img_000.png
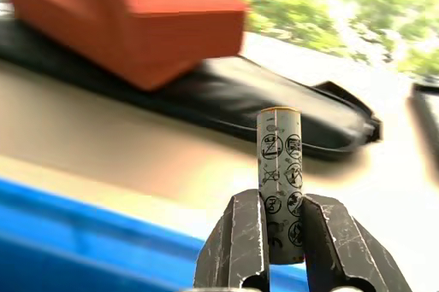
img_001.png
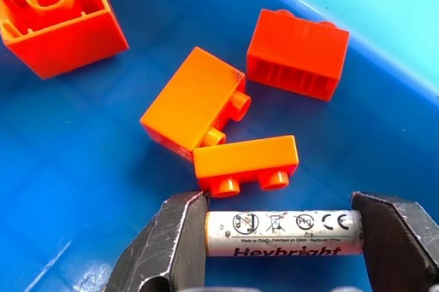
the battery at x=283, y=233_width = 1.3 centimetres.
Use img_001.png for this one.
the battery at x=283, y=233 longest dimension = 4.7 centimetres.
